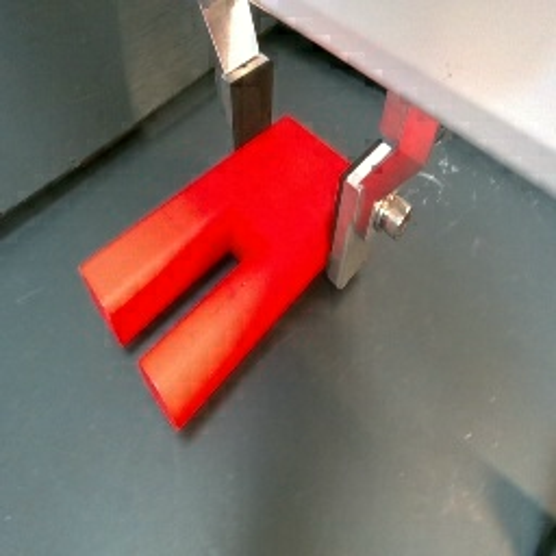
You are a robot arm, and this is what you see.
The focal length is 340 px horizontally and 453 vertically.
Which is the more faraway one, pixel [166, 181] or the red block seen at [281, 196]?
pixel [166, 181]
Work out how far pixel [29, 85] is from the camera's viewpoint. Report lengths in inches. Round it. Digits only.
6
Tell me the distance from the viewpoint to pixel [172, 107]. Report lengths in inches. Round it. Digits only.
8
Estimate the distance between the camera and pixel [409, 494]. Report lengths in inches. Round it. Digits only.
4
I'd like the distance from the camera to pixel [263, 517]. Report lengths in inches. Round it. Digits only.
4
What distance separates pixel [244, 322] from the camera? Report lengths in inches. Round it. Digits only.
5
